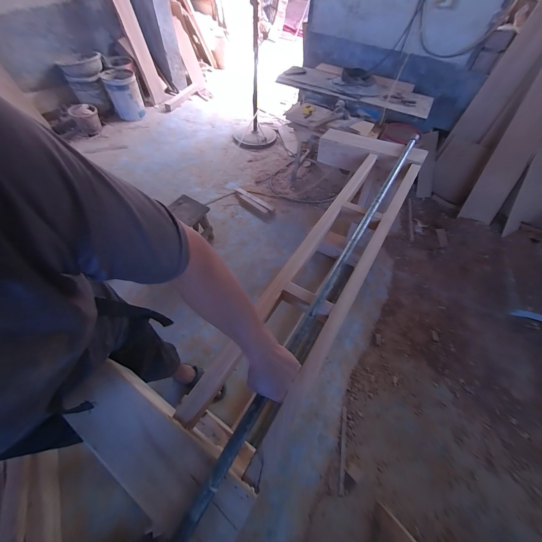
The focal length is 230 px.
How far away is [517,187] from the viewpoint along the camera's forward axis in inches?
65.43

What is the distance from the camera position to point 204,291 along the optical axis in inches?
13.50

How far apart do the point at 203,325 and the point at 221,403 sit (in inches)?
16.56

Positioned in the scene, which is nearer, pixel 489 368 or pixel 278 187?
pixel 489 368

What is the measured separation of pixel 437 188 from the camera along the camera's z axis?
1.94m

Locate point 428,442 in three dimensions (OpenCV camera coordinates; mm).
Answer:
(741, 803, 1103)

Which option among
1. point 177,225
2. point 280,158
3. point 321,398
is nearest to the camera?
point 177,225

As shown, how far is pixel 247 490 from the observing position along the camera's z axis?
380 millimetres

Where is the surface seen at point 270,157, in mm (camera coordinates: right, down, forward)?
(-2, -1037, 2154)

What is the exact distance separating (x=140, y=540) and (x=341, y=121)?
2008 millimetres

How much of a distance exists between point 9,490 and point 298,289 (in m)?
1.31

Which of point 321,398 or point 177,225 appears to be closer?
point 177,225

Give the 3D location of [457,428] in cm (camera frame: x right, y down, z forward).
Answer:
(88.5, 74.9, 111.6)

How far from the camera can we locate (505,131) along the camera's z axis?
1629 mm

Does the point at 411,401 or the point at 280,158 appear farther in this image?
the point at 280,158

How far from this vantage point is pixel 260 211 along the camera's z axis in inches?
71.32

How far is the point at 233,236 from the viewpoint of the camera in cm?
166.6

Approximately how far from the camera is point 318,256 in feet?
5.15

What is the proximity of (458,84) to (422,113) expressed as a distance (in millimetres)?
667

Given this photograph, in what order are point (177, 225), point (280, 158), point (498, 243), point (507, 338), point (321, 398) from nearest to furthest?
point (177, 225) → point (321, 398) → point (507, 338) → point (498, 243) → point (280, 158)

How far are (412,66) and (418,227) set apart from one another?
114.1cm

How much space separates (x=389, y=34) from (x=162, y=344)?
2389 millimetres

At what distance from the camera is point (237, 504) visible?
36.7 cm
